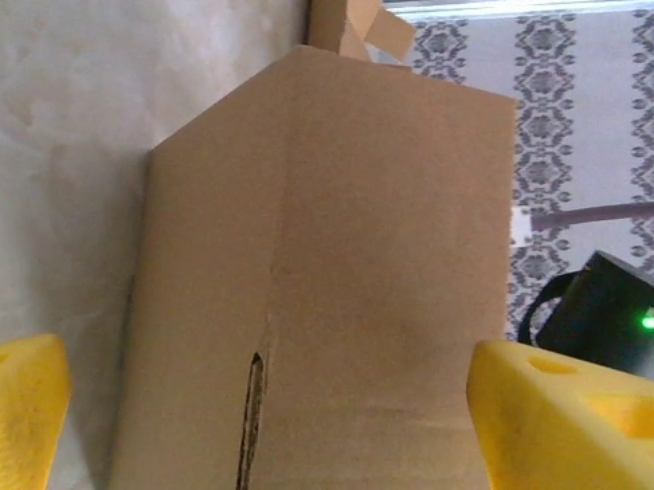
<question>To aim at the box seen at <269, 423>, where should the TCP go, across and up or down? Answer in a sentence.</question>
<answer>That's 0.0 centimetres to the right and 1.0 centimetres down.</answer>
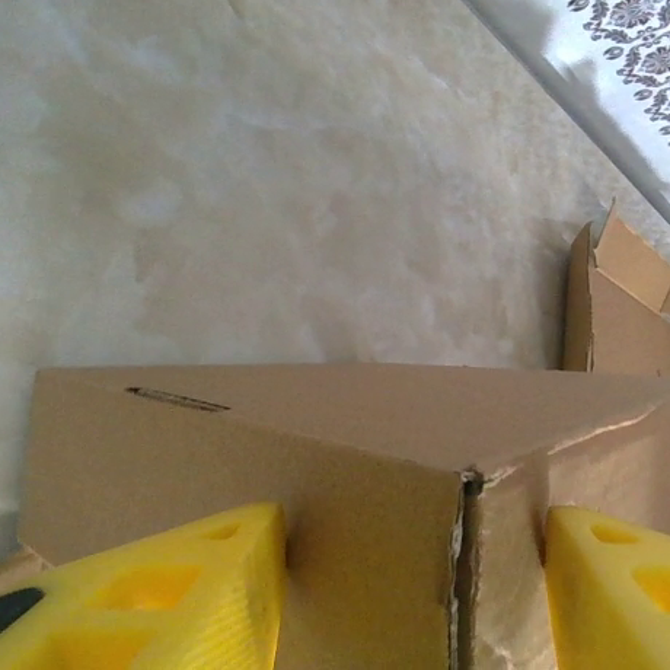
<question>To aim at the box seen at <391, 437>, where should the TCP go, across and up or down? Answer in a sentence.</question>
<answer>That's 0.4 centimetres to the left and 1.3 centimetres up.</answer>
